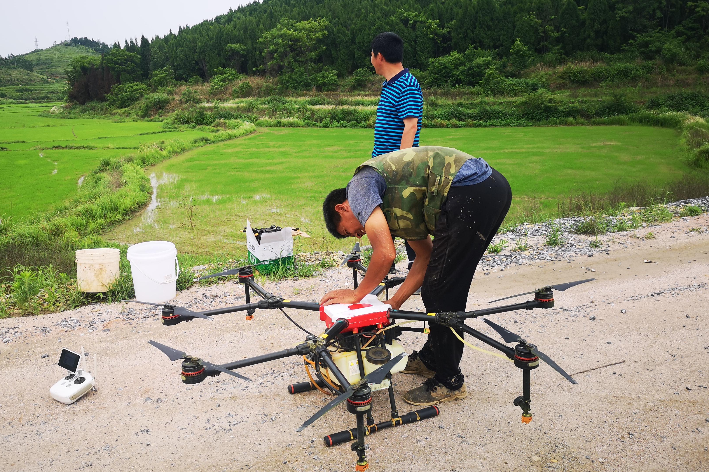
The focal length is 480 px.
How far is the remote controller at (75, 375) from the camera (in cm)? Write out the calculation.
Opposite edges: (68, 349), (68, 404)
Actual size ≈ 35.6 cm
Size in pixels = 404 − 349 = 55 px
Distance = focal length × actual size ÷ size in pixels = 480 × 35.6 ÷ 55 = 310.7 cm
